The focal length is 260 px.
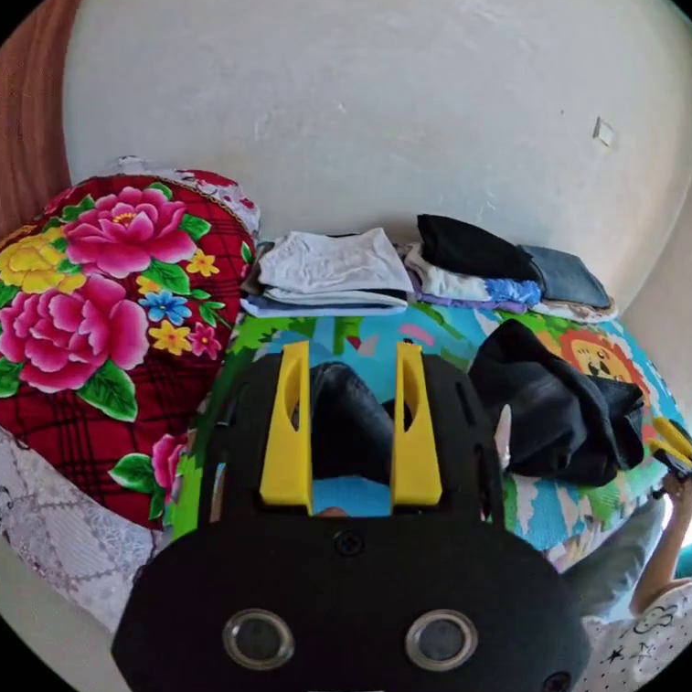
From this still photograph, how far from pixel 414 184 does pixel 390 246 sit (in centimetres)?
28.1

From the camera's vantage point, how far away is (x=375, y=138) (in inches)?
26.00

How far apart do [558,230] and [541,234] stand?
0.099 metres

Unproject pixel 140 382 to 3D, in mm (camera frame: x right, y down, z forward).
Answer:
(-302, 55, 308)

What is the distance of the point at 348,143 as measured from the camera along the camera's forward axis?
0.674 m

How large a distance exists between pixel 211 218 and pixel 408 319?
1.875 feet

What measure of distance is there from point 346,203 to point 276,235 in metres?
0.286

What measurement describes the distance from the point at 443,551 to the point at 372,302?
0.580 meters

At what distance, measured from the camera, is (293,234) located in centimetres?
76.8

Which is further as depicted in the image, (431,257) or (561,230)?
(561,230)

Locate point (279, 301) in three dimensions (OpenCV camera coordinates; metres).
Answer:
(-0.158, -0.105, 0.591)

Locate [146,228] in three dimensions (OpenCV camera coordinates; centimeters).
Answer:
(-45.1, -26.0, 44.3)

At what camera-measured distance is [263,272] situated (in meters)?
0.566

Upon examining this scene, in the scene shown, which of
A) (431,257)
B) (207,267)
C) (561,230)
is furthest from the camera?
(561,230)

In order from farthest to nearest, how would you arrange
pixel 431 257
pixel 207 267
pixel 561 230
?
pixel 561 230, pixel 431 257, pixel 207 267

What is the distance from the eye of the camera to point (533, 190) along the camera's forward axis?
73.9 centimetres

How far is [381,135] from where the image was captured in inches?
25.71

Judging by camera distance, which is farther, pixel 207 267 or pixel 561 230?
pixel 561 230

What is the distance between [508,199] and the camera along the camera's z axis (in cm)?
78.2

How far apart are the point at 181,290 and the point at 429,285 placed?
594 millimetres

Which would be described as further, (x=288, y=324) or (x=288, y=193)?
(x=288, y=193)

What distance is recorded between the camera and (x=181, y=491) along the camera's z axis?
317 millimetres

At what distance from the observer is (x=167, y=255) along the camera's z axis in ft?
1.496
